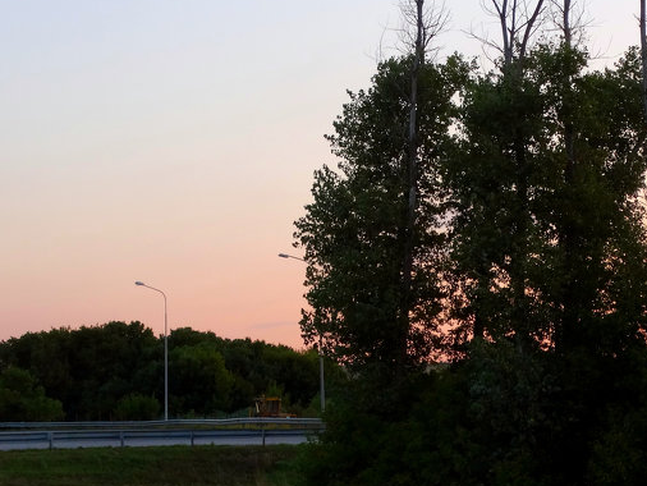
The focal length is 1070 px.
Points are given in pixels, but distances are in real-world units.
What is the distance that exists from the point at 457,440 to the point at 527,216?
7.50m

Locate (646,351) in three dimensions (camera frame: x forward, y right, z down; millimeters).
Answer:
(31409, 9502, 3174)

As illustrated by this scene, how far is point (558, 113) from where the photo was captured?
34377 millimetres

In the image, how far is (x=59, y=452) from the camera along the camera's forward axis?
161 feet

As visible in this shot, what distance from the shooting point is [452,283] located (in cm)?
3880

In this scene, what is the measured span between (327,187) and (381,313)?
5.36 metres

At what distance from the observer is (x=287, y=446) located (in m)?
53.1

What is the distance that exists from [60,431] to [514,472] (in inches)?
1432

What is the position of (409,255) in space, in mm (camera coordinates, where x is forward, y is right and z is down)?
(39496, 3191, 437)

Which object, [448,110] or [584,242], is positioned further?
[448,110]

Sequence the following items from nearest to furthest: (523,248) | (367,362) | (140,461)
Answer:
(523,248), (367,362), (140,461)

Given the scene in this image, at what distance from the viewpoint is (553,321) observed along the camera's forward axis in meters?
32.4

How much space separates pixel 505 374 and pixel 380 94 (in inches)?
558

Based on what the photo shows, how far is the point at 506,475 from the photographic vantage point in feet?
104

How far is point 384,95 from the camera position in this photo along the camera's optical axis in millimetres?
41653

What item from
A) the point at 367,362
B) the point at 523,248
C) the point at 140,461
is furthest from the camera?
the point at 140,461

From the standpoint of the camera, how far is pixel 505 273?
108 feet

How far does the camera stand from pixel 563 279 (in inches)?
1260

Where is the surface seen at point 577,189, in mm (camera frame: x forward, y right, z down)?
(32927, 7877, -1642)

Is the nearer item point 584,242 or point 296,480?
point 584,242

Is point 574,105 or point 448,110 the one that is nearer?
point 574,105

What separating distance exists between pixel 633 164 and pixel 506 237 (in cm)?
728

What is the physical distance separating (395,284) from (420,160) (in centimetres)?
538
